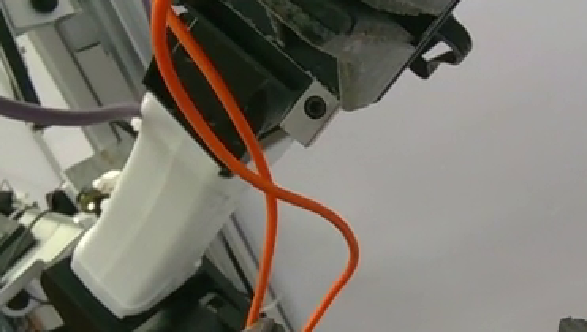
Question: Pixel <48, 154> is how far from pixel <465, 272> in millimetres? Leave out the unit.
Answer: 3270

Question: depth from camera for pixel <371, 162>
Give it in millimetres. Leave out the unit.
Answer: 677

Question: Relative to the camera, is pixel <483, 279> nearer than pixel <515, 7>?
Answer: no

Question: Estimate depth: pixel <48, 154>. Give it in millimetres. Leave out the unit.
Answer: 3661

